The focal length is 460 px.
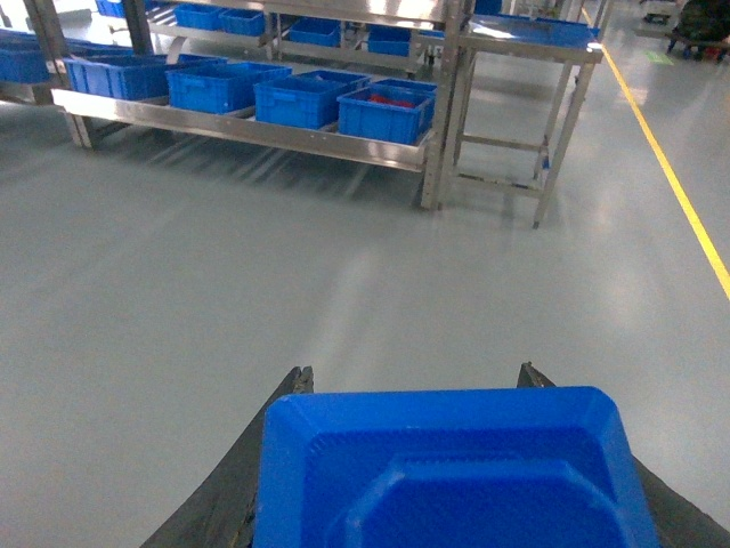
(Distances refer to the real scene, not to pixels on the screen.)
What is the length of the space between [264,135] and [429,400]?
85.94 inches

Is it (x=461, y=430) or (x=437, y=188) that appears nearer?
(x=461, y=430)

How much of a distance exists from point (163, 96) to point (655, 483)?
8.774 feet

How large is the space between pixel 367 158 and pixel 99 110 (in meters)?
1.36

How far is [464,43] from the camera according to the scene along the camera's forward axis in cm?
178.2

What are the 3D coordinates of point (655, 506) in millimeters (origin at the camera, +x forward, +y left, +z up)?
(63, -38, -30)

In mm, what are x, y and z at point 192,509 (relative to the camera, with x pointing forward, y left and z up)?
(64, 26, -31)

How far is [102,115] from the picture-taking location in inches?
88.10

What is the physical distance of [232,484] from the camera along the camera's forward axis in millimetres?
66

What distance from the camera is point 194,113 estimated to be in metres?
2.11

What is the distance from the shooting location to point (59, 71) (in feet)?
7.46

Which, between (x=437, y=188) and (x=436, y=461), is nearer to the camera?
(x=436, y=461)

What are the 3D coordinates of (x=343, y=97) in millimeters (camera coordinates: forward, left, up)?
(1947, 133, 799)

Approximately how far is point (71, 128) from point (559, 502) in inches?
120.23

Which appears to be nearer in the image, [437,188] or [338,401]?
[338,401]

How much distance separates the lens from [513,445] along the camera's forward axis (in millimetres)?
61

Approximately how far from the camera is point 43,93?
227.4cm

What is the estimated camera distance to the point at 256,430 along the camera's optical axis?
0.236 feet

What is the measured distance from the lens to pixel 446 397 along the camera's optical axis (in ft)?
0.21

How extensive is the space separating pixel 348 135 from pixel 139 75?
107.2 cm

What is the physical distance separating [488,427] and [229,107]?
7.835 feet
